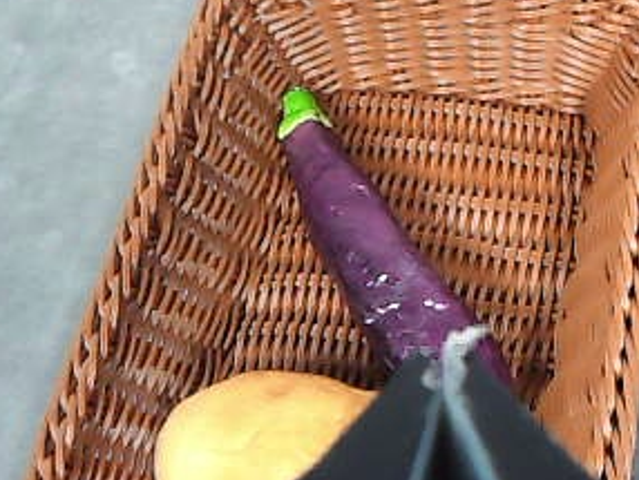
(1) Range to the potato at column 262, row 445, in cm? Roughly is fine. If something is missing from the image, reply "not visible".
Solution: 32cm
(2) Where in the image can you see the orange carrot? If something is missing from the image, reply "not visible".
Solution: not visible
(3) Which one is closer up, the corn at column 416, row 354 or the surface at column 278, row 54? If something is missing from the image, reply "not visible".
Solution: not visible
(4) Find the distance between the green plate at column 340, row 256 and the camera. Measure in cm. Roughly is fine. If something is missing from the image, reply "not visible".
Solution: not visible
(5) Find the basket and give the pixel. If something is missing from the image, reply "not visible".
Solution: column 637, row 206
